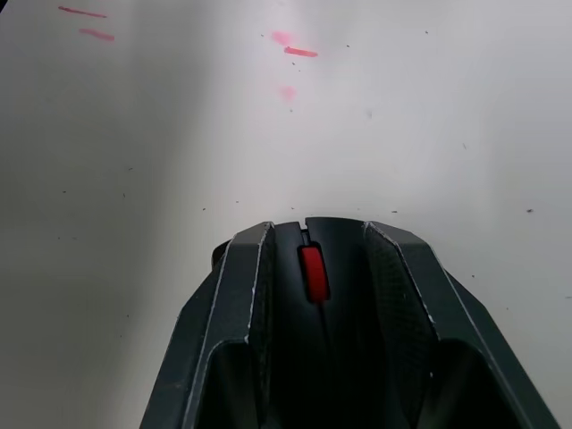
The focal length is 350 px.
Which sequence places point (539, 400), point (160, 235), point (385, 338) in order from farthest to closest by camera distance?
point (160, 235), point (385, 338), point (539, 400)

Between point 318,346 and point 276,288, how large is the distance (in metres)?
0.017

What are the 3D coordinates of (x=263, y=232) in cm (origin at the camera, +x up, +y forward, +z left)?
(-0.5, 8.7, 0.6)

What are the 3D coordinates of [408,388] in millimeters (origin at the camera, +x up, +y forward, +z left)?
(-34, 66, -23)

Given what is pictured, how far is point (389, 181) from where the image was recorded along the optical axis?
12.4 cm

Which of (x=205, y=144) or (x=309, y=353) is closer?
(x=309, y=353)

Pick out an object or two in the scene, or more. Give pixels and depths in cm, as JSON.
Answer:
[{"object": "red wheel", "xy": [311, 271], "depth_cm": 9.2}]

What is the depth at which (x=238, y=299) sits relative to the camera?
0.209 ft

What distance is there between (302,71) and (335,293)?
0.091m

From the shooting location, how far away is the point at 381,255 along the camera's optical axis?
85 millimetres

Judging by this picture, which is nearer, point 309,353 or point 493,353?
point 493,353

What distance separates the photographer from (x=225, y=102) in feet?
0.441

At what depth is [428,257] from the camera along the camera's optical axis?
0.074 metres

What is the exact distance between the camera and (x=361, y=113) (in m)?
0.133

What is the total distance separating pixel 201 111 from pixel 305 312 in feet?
0.282

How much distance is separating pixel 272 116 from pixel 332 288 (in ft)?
0.237

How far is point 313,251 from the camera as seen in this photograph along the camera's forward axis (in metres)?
0.095

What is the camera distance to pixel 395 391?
79 mm
